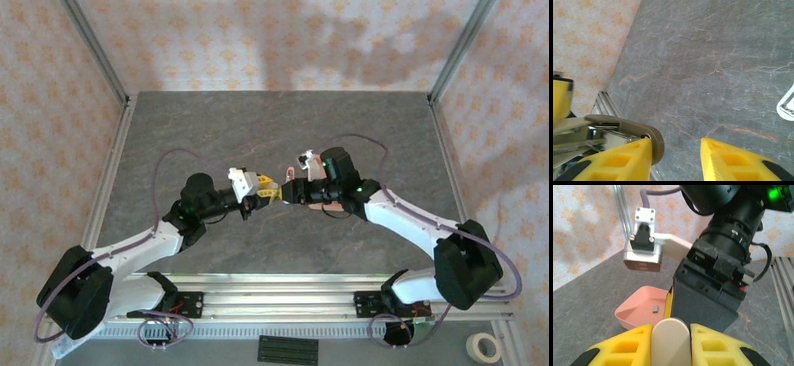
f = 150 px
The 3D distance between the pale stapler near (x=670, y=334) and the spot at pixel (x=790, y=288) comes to 508 mm.
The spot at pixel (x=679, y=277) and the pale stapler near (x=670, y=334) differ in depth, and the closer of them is the pale stapler near (x=670, y=334).
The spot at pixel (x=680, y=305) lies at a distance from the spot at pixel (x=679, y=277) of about 24 mm.
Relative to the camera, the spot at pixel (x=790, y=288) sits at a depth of 440 mm.
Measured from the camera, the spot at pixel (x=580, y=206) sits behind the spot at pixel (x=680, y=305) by 460 mm.
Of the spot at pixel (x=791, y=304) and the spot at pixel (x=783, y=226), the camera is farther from the spot at pixel (x=783, y=226).
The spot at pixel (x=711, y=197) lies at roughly 147 mm from the camera.
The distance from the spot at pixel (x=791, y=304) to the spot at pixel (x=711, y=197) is 400 mm.
